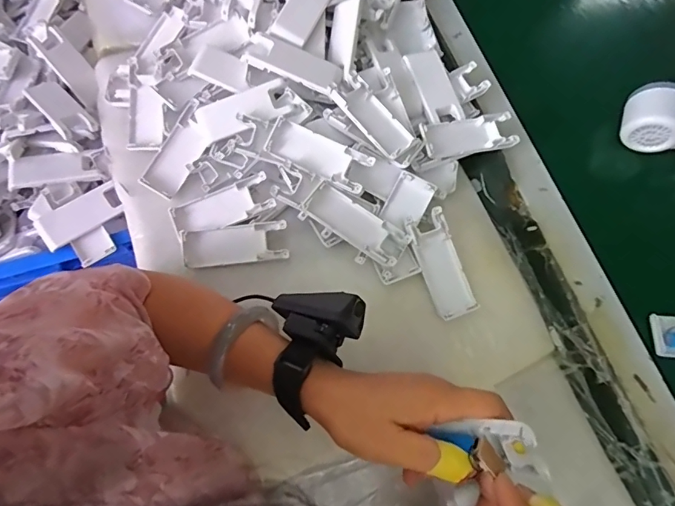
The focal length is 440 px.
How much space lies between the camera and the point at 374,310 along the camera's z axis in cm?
43.8

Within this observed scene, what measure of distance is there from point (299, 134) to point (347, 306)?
0.670ft

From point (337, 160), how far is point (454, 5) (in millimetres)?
309

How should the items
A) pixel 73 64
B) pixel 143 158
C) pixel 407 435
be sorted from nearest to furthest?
pixel 407 435 < pixel 143 158 < pixel 73 64

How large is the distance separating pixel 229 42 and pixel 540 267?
16.23 inches

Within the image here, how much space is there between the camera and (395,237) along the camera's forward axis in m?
0.430

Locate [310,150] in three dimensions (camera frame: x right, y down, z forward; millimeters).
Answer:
(-27, -103, 443)

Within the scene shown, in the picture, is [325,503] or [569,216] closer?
[325,503]

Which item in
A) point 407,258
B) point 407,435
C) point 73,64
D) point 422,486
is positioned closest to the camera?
point 407,435

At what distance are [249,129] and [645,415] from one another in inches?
18.26

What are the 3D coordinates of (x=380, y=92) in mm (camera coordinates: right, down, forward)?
(46, -171, 476)

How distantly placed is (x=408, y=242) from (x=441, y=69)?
0.216 meters

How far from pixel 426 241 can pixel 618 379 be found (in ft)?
0.725

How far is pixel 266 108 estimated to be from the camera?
1.489 feet

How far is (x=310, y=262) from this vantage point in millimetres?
444

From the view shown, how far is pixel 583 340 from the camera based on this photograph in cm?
43.6

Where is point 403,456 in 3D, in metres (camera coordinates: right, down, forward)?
(0.040, 0.124, 0.271)

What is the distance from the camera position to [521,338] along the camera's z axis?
428 mm

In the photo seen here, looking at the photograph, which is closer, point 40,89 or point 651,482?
point 651,482

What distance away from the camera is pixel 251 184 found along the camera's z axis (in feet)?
1.483

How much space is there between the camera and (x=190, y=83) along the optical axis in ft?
1.565

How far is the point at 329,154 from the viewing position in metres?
0.441

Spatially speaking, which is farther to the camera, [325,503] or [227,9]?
[227,9]
